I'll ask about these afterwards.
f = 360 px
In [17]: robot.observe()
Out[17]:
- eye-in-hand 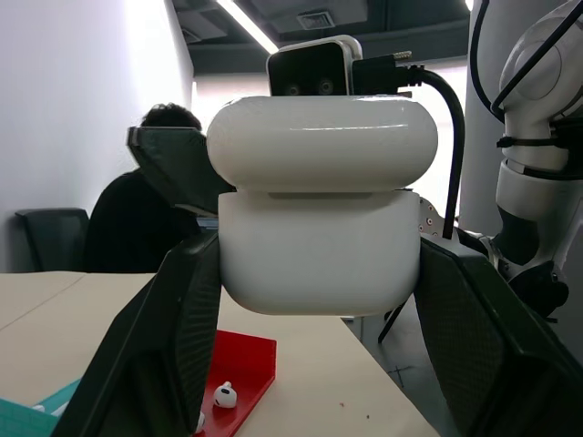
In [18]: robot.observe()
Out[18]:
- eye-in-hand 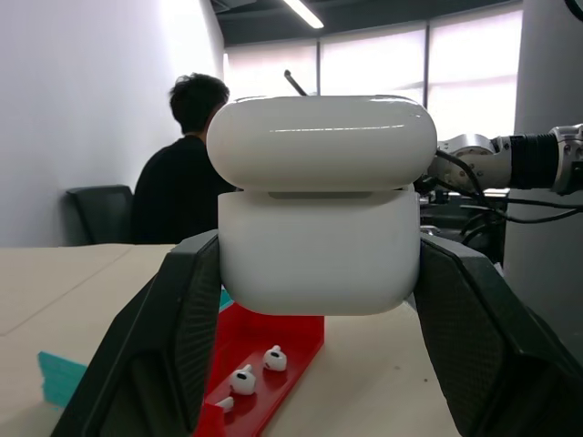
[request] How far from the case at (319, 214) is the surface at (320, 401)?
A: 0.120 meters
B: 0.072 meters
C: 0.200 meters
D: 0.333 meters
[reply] C
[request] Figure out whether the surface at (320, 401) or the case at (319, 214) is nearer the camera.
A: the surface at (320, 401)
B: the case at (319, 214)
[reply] B
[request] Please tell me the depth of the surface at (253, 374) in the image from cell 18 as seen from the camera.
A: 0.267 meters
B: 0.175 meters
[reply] A
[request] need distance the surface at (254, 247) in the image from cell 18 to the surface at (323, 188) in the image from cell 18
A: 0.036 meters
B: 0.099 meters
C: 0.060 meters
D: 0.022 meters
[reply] D
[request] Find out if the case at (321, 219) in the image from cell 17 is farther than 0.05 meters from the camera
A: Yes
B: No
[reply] A
